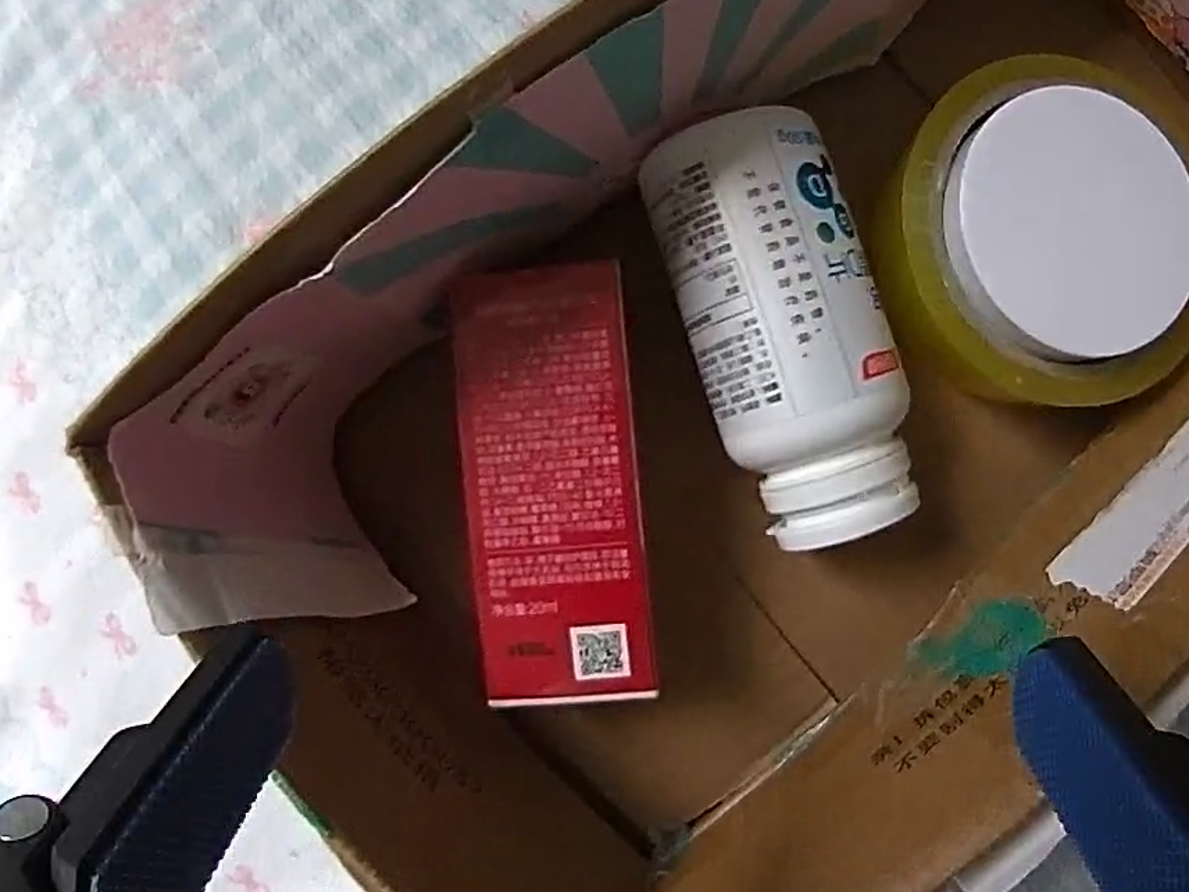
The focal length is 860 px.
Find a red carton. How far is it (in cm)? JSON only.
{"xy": [545, 402], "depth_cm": 19.7}
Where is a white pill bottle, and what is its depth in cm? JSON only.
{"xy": [761, 245], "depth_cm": 19.6}
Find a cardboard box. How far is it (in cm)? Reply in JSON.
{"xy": [831, 721], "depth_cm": 21.3}
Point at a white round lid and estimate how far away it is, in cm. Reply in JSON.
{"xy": [1070, 200], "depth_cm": 18.7}
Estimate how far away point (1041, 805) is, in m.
0.135
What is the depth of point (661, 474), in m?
0.235
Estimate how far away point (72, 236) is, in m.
0.242
